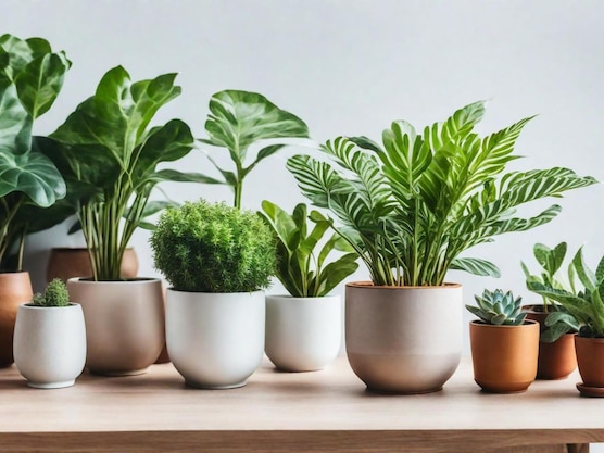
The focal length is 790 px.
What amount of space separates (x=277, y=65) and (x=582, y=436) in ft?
2.90

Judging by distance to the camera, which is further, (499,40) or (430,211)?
(499,40)

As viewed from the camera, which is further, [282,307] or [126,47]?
[126,47]

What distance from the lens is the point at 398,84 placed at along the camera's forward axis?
1508 millimetres

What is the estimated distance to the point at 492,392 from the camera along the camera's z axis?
1.12 meters

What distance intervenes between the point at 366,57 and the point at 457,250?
523 mm

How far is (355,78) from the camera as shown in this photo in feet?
4.94

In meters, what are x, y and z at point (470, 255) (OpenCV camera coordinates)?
(0.33, 0.06, 1.53)

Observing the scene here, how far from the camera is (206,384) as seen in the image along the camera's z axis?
3.77 feet

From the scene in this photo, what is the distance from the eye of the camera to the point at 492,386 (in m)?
1.11

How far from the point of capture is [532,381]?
1.18 metres

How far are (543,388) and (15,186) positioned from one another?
813mm

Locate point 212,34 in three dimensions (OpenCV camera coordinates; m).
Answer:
(-0.17, -0.37, 1.50)

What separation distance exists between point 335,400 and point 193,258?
0.28 m

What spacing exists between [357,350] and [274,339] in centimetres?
21

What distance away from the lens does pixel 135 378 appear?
1.23 m

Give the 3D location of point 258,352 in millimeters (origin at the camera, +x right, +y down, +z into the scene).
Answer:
(-65, 186, 1165)

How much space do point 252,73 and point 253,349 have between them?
1.92 ft

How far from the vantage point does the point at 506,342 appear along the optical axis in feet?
3.61

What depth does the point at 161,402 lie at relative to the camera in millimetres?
1064
